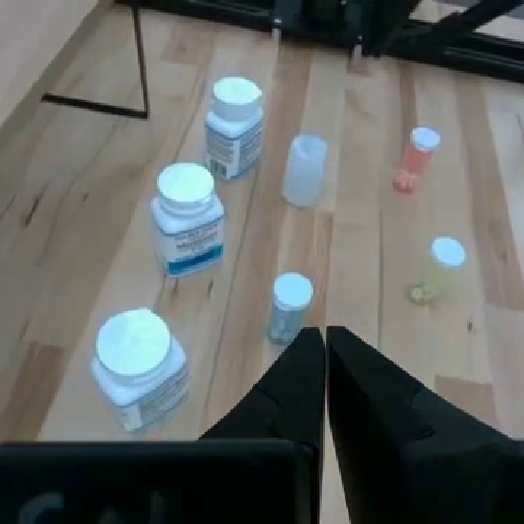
Q1. Sighting down the gripper, is the small bottle @ x=185, y=205 within 4 cm of that line?
A1. No.

Q2. How far off is the white cap @ x=293, y=290 from the hand's fingertips?
A2. 20.5 cm.

